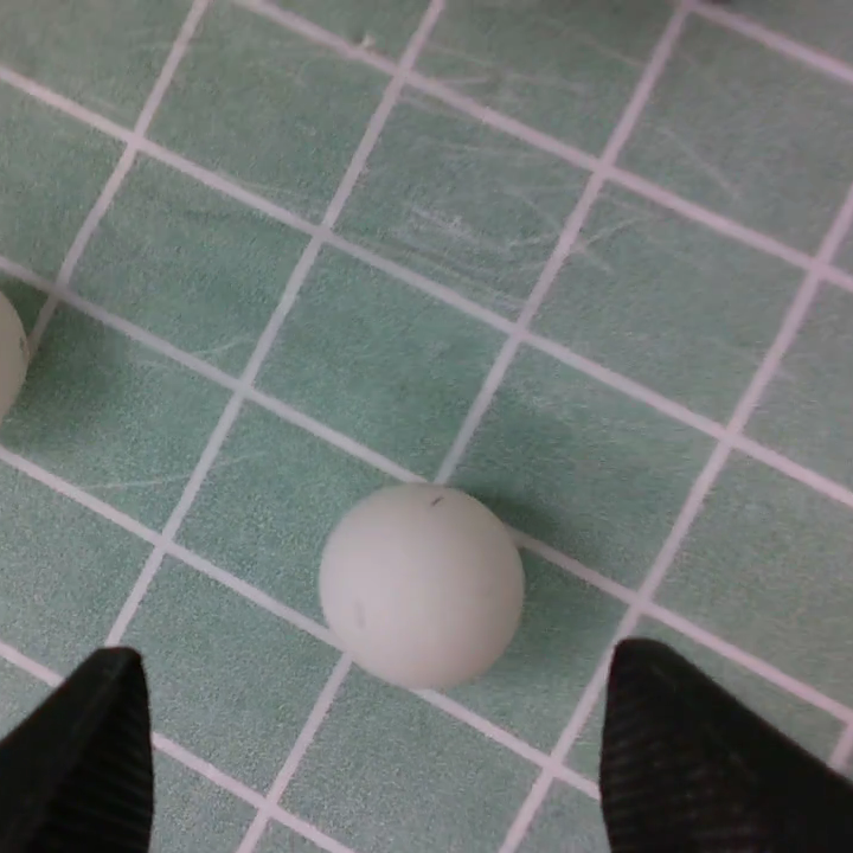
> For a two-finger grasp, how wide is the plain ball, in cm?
3.9 centimeters.
